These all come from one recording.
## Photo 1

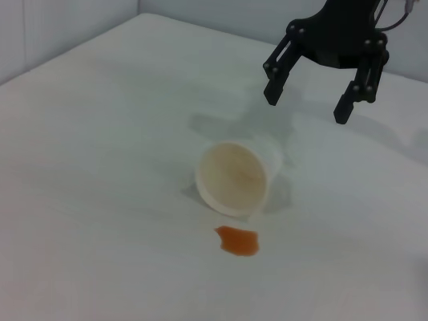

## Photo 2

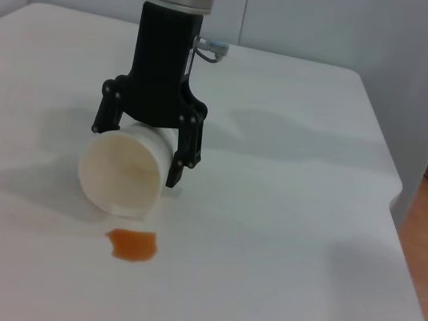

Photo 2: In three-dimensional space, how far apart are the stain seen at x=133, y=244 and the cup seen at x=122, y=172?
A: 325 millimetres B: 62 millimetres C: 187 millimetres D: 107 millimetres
B

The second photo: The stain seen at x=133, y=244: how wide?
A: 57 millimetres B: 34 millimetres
B

